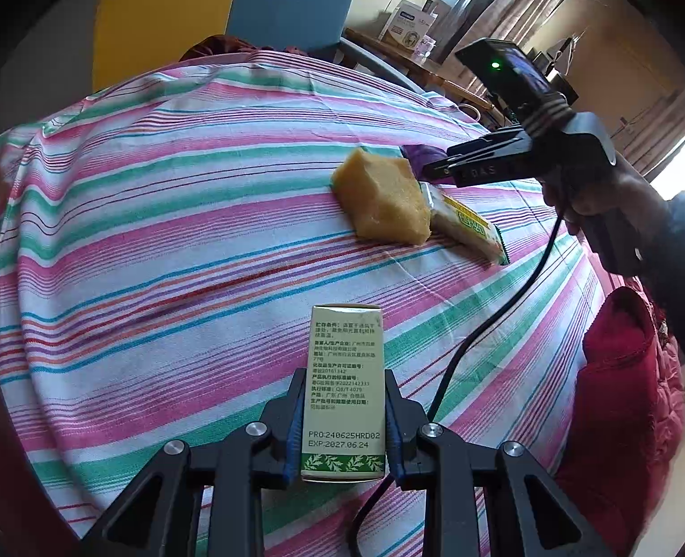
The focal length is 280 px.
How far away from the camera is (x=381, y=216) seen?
17.6 cm

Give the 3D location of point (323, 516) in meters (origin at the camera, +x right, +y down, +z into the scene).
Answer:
(-0.009, 0.107, 0.090)

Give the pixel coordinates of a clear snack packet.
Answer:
(467,224)

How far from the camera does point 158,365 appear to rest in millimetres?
100

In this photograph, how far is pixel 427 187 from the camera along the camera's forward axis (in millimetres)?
237

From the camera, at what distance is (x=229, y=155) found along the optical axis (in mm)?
188

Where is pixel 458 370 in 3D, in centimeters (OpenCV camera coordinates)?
(7.7, 5.9, 16.3)

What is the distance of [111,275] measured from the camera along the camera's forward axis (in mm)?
110

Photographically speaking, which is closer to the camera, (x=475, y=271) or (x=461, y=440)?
(x=461, y=440)

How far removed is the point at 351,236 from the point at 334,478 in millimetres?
148

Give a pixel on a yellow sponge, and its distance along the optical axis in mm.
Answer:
(382, 197), 174 mm

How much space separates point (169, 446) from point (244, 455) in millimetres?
24

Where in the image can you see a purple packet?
(416, 157)

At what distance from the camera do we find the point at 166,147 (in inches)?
6.61

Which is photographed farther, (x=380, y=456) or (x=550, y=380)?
(x=550, y=380)

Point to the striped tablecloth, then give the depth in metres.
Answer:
(165, 260), 0.128 metres

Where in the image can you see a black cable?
(472,338)

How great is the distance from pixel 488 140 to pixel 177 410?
0.32 m

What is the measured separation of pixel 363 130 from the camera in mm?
286

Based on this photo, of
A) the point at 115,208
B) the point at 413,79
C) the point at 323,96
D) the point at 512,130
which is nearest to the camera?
the point at 115,208

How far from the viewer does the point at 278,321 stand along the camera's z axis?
0.14 metres

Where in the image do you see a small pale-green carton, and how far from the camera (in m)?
[344, 394], 0.095 m

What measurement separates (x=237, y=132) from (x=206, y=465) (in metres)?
0.24
